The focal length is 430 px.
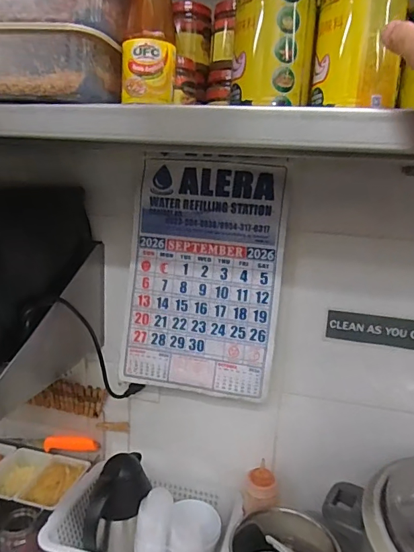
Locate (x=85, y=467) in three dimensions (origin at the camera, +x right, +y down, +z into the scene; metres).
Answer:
(-0.252, 0.397, 0.885)

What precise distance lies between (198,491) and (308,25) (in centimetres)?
82.0

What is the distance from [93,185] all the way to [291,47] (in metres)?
0.445

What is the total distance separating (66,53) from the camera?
45.2cm

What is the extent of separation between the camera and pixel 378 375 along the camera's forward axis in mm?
919

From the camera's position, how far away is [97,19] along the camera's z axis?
46.6cm

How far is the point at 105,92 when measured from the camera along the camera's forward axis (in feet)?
1.573

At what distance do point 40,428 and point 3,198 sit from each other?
1.743ft

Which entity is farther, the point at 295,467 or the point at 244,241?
the point at 295,467

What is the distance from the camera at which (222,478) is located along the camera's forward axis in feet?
2.773

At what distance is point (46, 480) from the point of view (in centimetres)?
85.1

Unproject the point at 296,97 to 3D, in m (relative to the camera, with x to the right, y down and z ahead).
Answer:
(0.107, -0.215, 0.514)

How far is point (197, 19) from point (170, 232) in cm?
33.6

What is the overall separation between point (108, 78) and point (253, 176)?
1.028ft

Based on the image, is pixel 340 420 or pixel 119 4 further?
pixel 340 420

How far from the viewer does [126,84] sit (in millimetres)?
471

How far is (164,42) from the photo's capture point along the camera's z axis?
18.24 inches

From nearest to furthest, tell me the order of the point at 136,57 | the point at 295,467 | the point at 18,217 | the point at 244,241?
the point at 136,57 < the point at 18,217 < the point at 244,241 < the point at 295,467

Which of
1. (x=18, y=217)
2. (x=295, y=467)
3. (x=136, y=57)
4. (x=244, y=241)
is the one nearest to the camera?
(x=136, y=57)

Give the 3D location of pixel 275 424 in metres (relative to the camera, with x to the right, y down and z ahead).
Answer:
(0.130, 0.283, 0.813)

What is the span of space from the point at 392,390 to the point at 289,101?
0.666 m

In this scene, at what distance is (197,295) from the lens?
2.505 feet

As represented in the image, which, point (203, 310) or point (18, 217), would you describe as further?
point (203, 310)
